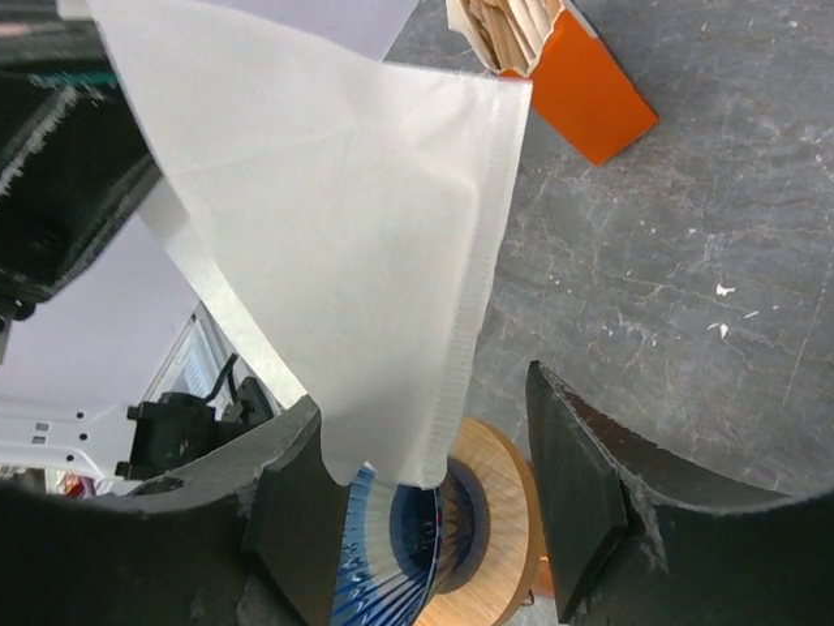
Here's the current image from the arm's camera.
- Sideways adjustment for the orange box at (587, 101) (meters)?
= right: 0.092
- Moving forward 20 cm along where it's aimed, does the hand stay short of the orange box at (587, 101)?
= yes
